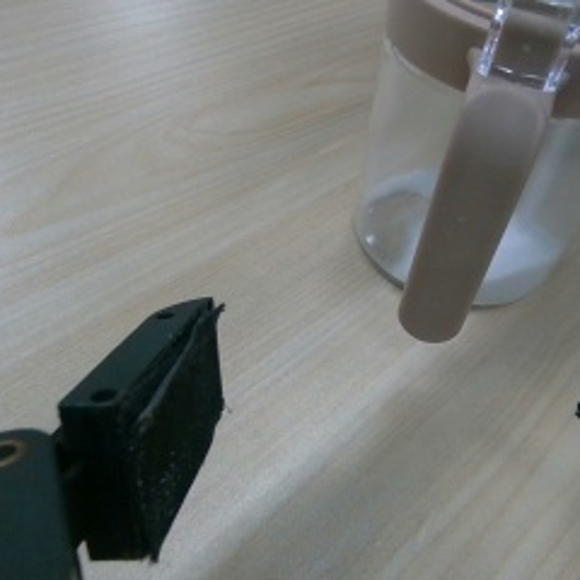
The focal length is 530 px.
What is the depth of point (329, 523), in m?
0.13
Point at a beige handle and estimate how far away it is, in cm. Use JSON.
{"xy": [506, 112], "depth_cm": 10.4}
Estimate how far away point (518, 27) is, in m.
0.10
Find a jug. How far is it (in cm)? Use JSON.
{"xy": [520, 80], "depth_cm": 10.6}
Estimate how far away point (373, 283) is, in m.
0.19
